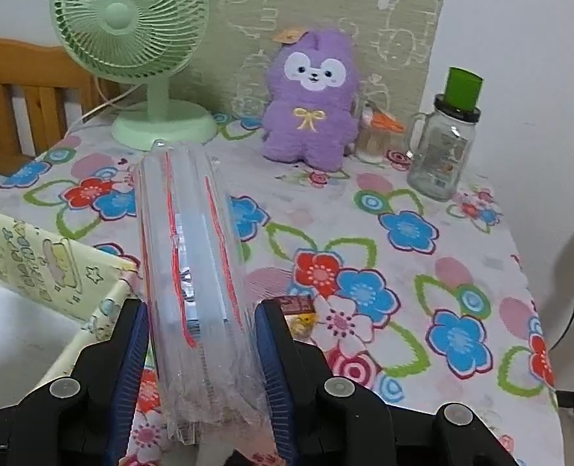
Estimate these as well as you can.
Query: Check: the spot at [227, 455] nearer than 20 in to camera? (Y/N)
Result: Y.
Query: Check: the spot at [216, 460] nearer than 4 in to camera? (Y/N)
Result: N.
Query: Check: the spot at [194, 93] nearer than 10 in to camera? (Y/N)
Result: N.
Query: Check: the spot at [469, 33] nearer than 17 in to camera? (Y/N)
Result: N.
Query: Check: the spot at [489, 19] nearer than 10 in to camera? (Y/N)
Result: N.
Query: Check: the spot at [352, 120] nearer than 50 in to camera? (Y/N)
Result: Y.
